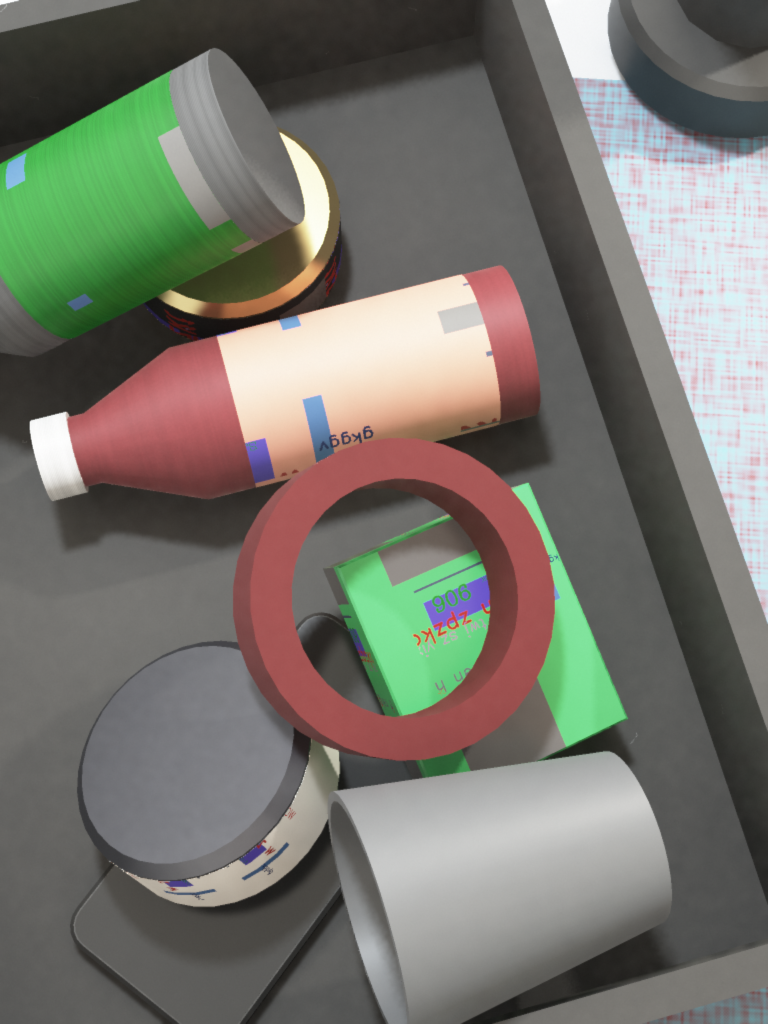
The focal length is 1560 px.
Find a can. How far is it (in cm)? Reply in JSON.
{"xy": [202, 780], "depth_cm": 50.6}
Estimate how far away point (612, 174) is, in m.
0.636
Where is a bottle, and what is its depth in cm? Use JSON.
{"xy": [303, 392], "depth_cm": 54.4}
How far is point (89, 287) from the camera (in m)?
0.532
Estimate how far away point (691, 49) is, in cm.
61.4
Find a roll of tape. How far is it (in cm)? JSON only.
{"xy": [502, 561], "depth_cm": 51.4}
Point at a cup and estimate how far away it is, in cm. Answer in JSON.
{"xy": [494, 879], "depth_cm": 44.6}
